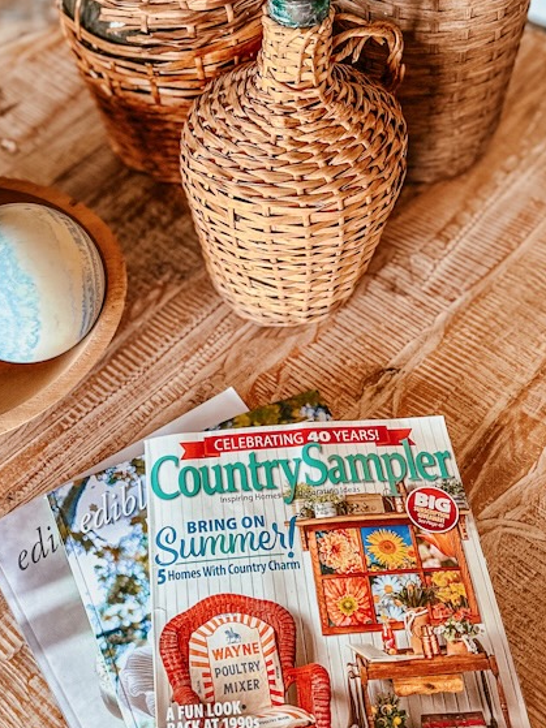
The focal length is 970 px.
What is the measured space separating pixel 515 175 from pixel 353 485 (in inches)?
14.7

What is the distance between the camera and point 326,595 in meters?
0.65

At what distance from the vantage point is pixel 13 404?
0.71 meters

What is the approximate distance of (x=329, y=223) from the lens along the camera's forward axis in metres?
0.67

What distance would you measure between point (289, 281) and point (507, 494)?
0.72ft

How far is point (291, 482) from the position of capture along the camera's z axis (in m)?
0.70

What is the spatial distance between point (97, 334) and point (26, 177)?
0.82ft

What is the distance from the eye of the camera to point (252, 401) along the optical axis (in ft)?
2.49

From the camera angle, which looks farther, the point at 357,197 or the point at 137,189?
the point at 137,189

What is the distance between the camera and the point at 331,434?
721mm

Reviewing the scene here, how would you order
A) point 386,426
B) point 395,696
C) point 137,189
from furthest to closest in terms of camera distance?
point 137,189 → point 386,426 → point 395,696

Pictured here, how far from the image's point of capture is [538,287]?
834mm

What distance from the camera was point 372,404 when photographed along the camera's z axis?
760 mm

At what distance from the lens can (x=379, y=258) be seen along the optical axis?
2.79 ft

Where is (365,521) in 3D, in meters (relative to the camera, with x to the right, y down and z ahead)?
(0.06, 0.11, 0.68)

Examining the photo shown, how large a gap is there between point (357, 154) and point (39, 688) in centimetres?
41

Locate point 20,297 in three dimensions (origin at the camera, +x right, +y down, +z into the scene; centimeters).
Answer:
(-18, -5, 68)

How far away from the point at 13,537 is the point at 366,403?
11.2 inches

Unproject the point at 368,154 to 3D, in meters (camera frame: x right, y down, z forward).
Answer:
(0.06, -0.14, 0.66)

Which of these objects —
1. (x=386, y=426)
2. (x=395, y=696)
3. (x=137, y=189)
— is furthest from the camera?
(x=137, y=189)

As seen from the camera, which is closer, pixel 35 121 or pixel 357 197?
pixel 357 197

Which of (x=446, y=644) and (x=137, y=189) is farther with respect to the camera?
(x=137, y=189)

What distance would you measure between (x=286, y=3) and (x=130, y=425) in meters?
0.33
